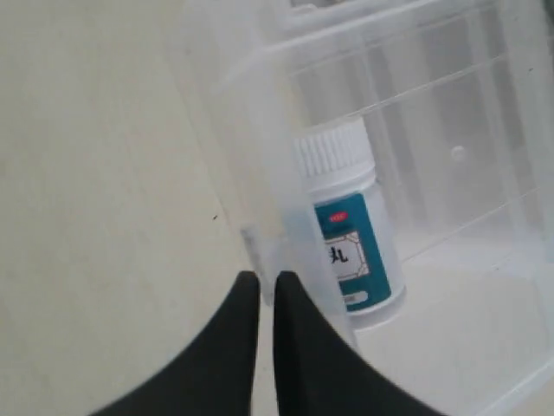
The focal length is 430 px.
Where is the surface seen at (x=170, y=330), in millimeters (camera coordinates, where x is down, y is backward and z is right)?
(88, -269, -66)

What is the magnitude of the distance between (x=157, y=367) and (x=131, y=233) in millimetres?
85

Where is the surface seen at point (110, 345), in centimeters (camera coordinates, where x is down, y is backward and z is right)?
(9.1, -25.2, -9.7)

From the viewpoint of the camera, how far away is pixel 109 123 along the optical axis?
0.257 m

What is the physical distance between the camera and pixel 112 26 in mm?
261

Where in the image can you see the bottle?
(346, 225)

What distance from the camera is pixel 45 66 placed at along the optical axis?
24.2 centimetres

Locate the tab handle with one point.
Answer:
[254, 243]

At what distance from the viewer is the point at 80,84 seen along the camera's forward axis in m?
0.250

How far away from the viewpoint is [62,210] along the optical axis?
243 mm

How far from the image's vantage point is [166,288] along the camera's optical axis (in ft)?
0.884

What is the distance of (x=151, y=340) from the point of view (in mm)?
263

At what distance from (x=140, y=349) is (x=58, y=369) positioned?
44 millimetres

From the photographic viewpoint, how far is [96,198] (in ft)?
0.826

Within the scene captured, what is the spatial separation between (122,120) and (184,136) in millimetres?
39

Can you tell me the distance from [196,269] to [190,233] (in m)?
0.024
